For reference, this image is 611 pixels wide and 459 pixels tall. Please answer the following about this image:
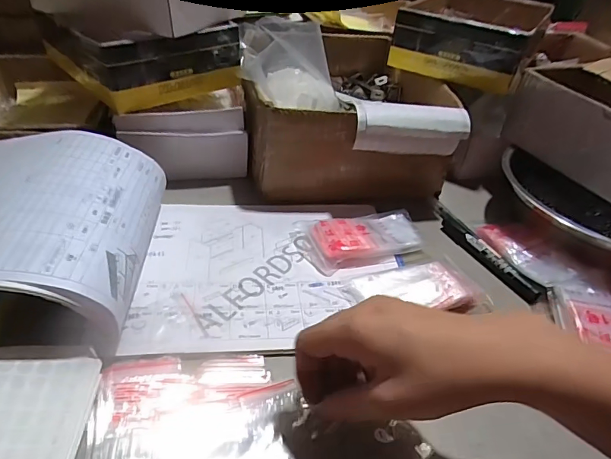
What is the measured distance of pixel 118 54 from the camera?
18.00 inches

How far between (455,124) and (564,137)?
13.6 cm

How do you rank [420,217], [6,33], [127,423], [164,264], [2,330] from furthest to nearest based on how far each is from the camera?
1. [6,33]
2. [420,217]
3. [164,264]
4. [2,330]
5. [127,423]

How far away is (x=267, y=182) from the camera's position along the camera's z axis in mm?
513

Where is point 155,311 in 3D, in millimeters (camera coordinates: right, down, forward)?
(-132, 72, 374)

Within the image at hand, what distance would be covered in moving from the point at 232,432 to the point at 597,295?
36.4 cm

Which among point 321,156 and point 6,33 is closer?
point 321,156

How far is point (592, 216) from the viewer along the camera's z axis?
558mm

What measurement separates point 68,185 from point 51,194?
0.060 feet

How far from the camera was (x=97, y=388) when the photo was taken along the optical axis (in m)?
0.307

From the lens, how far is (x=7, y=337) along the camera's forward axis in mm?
335

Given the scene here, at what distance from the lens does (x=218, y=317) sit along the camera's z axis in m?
0.375

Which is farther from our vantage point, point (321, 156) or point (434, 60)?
point (434, 60)

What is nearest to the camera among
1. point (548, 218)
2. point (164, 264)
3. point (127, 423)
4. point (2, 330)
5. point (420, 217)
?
point (127, 423)

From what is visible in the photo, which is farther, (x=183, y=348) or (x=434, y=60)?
(x=434, y=60)

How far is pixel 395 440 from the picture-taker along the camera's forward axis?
31.2 cm

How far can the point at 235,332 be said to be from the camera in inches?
14.35

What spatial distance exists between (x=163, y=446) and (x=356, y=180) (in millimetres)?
352

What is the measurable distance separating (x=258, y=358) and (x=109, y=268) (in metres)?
0.136

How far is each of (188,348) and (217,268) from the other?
95 mm

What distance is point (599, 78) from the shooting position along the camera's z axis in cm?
52.5

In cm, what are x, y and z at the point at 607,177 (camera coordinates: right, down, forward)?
(33.6, -5.8, 47.4)

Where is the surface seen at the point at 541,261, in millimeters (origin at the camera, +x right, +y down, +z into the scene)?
(247, 33, 446)
